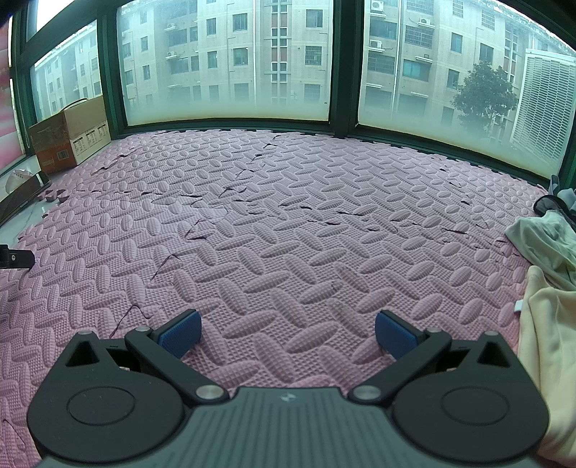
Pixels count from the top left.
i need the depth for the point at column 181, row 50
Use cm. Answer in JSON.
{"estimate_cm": 46}
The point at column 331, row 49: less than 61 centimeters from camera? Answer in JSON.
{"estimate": true}
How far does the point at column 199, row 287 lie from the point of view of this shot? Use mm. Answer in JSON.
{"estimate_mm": 180}
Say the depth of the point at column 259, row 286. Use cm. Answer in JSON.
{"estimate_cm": 18}
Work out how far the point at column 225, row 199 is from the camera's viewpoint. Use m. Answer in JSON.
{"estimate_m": 0.28}
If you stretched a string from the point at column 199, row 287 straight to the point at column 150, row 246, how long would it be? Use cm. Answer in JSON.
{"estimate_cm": 7}
